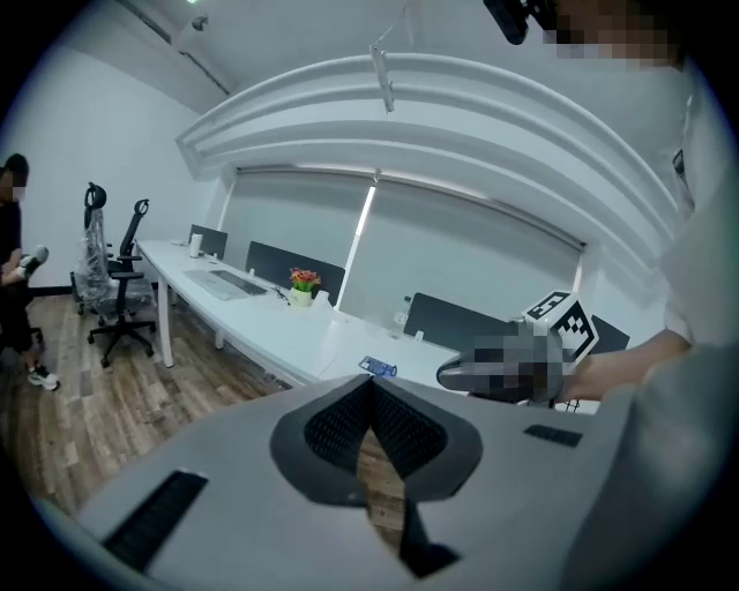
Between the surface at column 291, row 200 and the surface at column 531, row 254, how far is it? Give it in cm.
200.0 cm
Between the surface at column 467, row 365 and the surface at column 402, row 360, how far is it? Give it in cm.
47.5 cm
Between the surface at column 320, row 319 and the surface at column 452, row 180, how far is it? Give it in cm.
123.5 cm
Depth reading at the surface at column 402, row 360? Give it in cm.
63.5 cm
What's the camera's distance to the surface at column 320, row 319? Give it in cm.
80.3 cm
